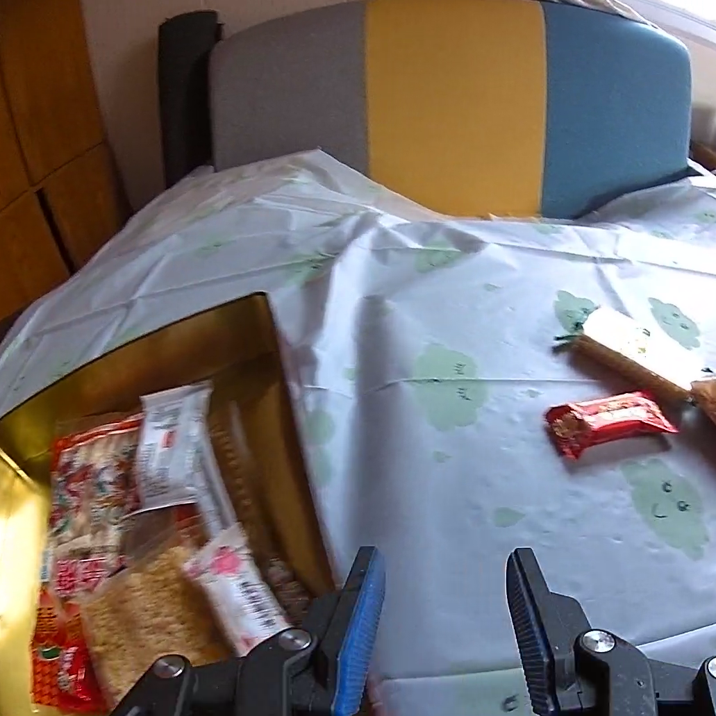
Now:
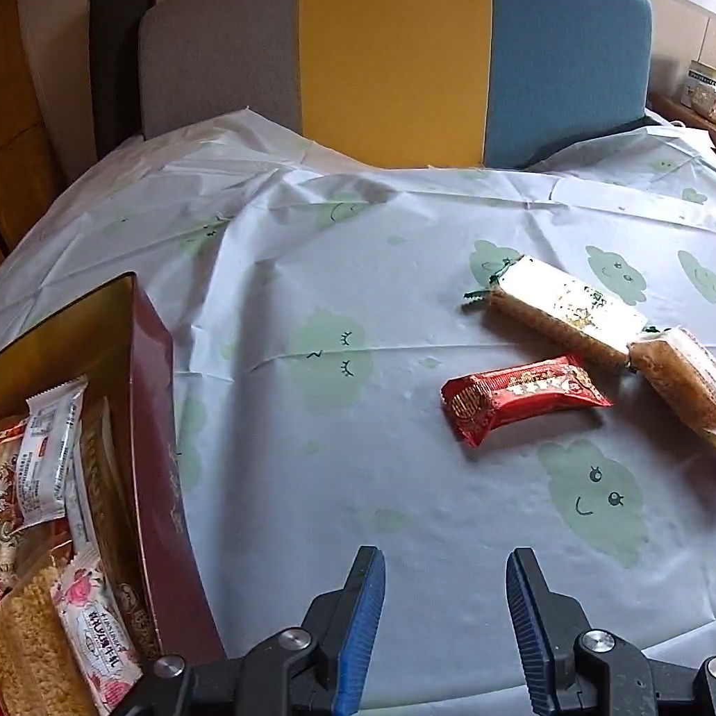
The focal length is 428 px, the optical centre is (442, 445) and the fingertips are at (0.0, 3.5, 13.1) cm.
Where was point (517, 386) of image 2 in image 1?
[606, 413]
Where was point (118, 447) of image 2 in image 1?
[254, 445]
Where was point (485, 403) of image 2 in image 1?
[583, 426]
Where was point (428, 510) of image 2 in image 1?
[539, 509]
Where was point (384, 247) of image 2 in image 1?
[480, 292]
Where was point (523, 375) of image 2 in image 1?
[610, 405]
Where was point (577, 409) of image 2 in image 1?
[651, 434]
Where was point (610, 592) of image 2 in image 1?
[681, 578]
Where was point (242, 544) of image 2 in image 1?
[378, 533]
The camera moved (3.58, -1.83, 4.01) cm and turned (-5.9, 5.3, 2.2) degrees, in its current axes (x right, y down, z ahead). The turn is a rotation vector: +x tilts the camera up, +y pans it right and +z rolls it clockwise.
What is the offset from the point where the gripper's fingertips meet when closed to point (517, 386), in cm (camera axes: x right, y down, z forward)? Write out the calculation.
In image 1: (606, 413)
Lens distortion: too large to triangulate
Depth by eye ≈ 19.5 cm
Right of the camera = (x - centre x) · depth / focal length = (517 - 442) · 19.5 / 428 = 3.4 cm
Down from the camera = (y - centre y) · depth / focal length = (386 - 445) · 19.5 / 428 = -2.7 cm
Offset = (right, down, depth) - fingertips = (3.4, -2.7, 19.5) - (0.0, 3.5, 13.1) = (3.4, -6.2, 6.4) cm
Between the fingers? no
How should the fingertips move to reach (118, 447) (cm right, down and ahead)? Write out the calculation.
In image 1: (254, 445)
Lens distortion: too large to triangulate
Depth by eye ≈ 16.6 cm
Right of the camera ≈ -16.0 cm
Down from the camera ≈ 0.1 cm
Offset = (right, down, depth) - fingertips = (-16.0, 0.1, 16.6) - (0.0, 3.5, 13.1) = (-16.0, -3.4, 3.5) cm
Between the fingers? no
